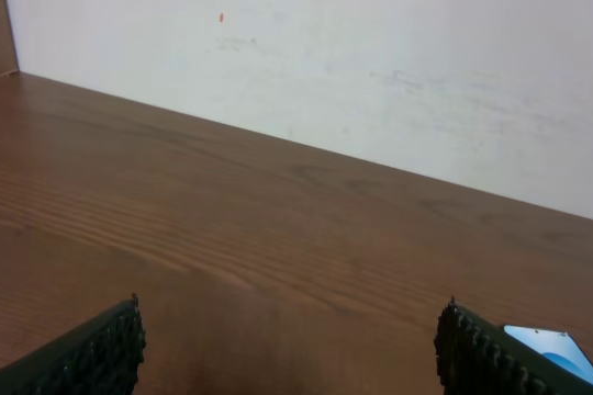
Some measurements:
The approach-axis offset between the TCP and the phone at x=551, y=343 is 16.6 cm.
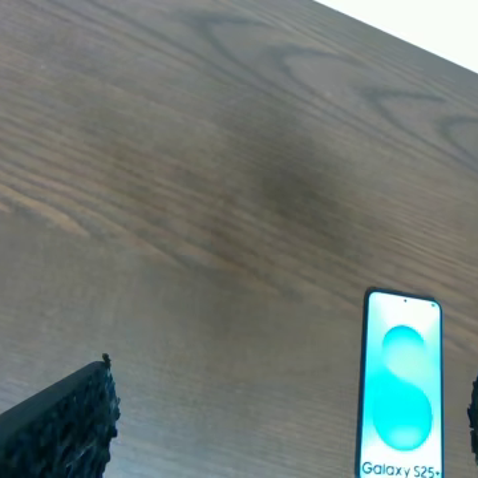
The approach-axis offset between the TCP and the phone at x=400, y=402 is 19.3 cm.
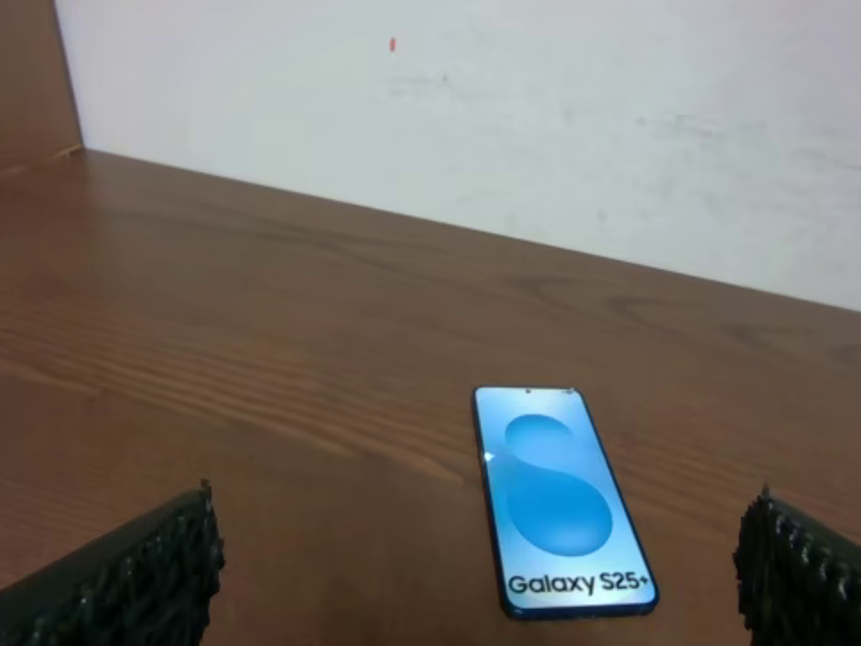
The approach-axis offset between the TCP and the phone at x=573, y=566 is 12.7 cm.
